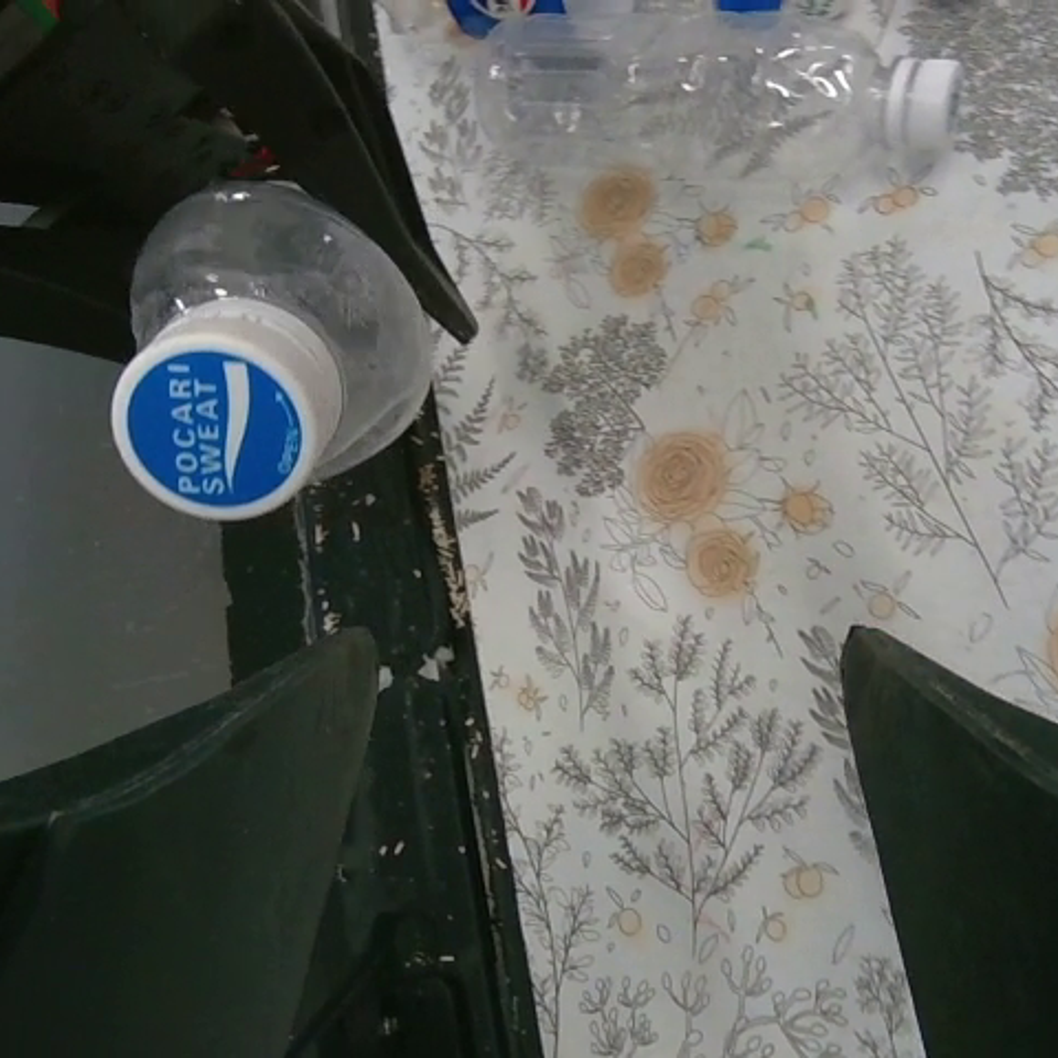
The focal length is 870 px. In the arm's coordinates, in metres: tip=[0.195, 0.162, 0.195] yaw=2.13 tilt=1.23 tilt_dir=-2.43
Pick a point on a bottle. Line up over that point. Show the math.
Bottle: pixel (278, 369)
Where the gripper would land: (818, 744)
Offset right in the picture ≈ -0.029 m
Offset up in the picture ≈ 0.033 m
Picture right, in the arm's axes = (cos(yaw), sin(yaw)) = (cos(2.13), sin(2.13)) = (-0.531, 0.848)
Picture up, in the arm's axes = (-sin(yaw), cos(yaw)) = (-0.848, -0.531)
Move = offset right × picture right + offset up × picture up = -0.029 × (-0.531, 0.848) + 0.033 × (-0.848, -0.531) = (-0.013, -0.042) m
New position = tip + move = (0.195, 0.162) + (-0.013, -0.042) = (0.182, 0.120) m
Length of the move = √((-0.013)² + (-0.042)²) = 0.044 m
Lined up already (within 0.02 m)? 0.044 ≥ 0.02, so no
